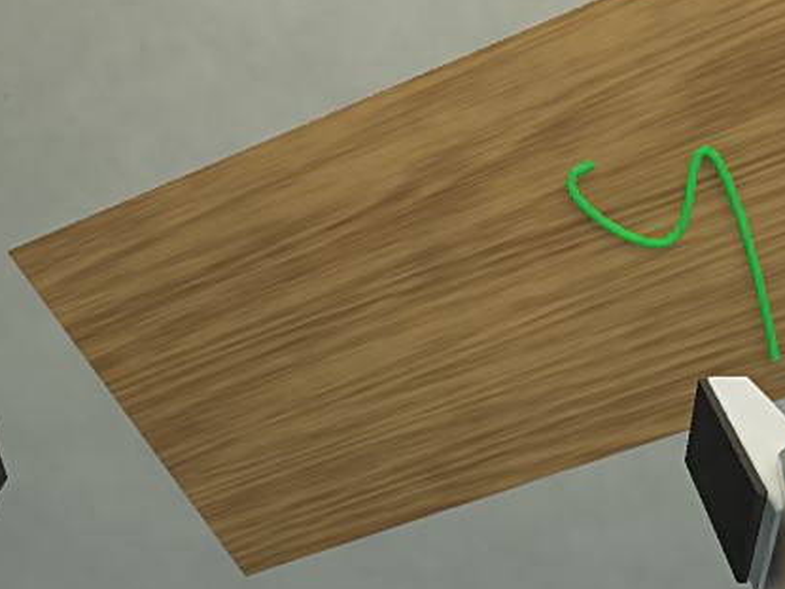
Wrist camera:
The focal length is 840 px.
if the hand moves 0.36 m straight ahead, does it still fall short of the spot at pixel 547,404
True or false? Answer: false
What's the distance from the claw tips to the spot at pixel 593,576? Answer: The spot at pixel 593,576 is 0.432 m away.
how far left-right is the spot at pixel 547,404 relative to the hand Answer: About 0.075 m right.
